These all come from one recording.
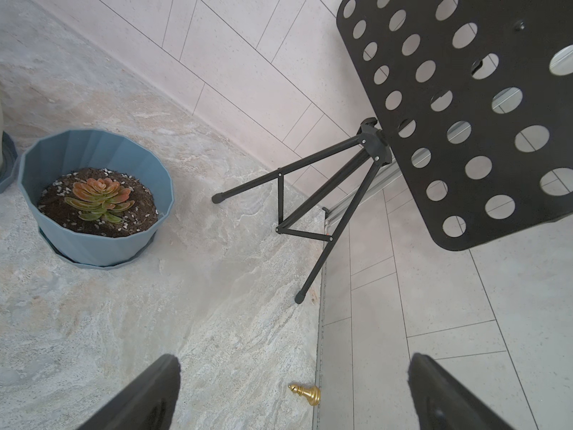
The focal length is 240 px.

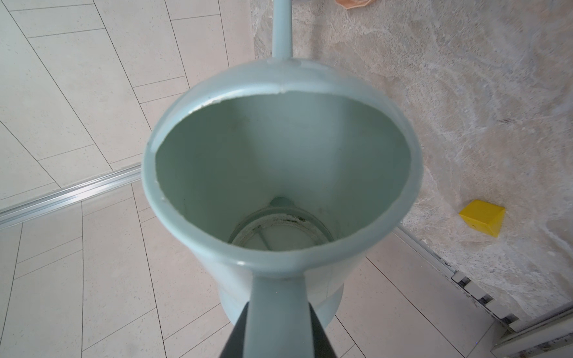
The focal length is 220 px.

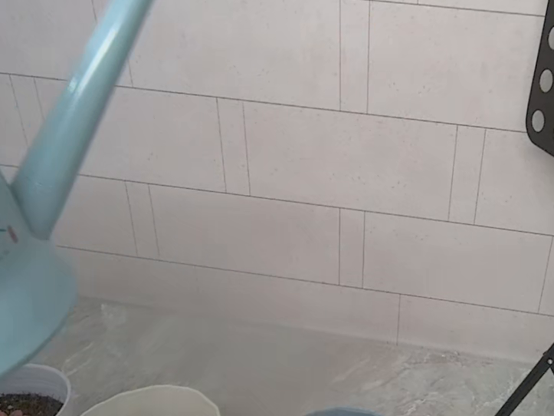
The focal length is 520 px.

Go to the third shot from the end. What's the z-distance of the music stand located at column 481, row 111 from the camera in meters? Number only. 0.252
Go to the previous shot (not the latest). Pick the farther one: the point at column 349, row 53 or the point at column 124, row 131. point at column 124, row 131
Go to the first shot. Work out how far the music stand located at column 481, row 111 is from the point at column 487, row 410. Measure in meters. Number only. 0.284
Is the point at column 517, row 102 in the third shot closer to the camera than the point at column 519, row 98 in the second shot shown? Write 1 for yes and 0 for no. 0
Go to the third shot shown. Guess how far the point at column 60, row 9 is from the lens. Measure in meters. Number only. 0.788
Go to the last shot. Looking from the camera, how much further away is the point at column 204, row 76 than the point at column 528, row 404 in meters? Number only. 0.113
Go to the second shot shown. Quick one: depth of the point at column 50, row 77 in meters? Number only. 0.424
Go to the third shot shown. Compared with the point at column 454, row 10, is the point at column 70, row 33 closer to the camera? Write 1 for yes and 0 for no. 0
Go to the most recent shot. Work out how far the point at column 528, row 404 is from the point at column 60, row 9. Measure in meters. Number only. 0.789
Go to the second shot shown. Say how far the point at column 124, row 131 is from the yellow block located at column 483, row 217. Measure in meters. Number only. 0.711
